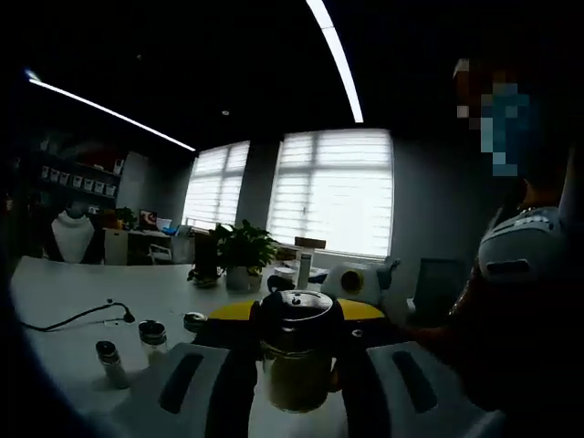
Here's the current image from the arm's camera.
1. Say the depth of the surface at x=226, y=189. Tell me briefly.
Roughly 3.37 m from the viewpoint.
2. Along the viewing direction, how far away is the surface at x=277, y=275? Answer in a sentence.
It's about 1.15 m away.
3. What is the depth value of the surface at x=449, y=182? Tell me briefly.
Roughly 1.83 m from the viewpoint.
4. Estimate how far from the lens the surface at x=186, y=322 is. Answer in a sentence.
The surface at x=186, y=322 sits about 0.30 m away.
